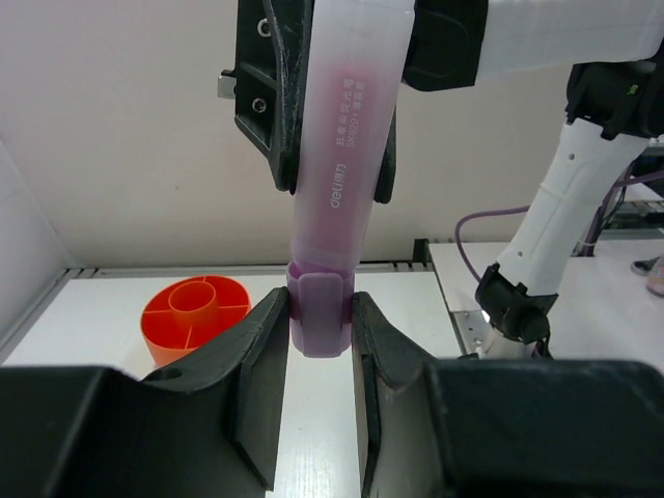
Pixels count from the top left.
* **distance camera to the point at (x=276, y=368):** 4.8 in
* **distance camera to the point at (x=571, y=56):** 12.0 in
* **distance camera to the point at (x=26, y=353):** 24.1 in
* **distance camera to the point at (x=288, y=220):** 31.4 in
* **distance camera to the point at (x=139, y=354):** 23.9 in
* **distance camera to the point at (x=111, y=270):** 32.0 in
